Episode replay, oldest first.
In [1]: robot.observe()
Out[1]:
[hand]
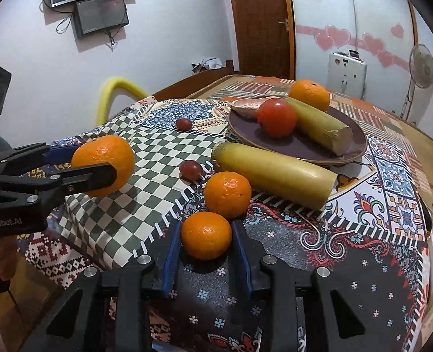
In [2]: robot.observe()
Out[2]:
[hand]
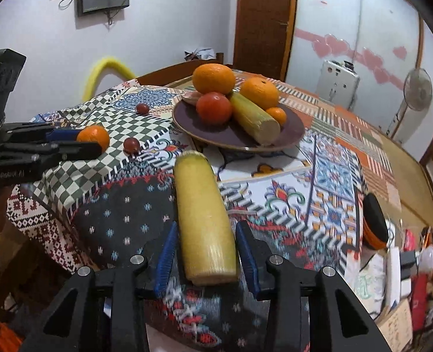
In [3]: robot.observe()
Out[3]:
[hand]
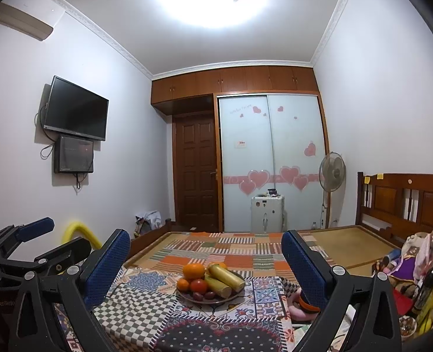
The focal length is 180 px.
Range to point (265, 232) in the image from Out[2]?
150 millimetres
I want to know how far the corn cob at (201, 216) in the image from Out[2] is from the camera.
116 millimetres
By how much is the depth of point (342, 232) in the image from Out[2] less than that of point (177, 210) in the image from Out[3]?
2989 millimetres
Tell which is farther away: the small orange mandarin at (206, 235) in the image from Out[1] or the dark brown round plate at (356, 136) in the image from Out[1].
the dark brown round plate
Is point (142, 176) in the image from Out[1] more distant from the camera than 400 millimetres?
no
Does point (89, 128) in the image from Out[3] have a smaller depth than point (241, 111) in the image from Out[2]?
no
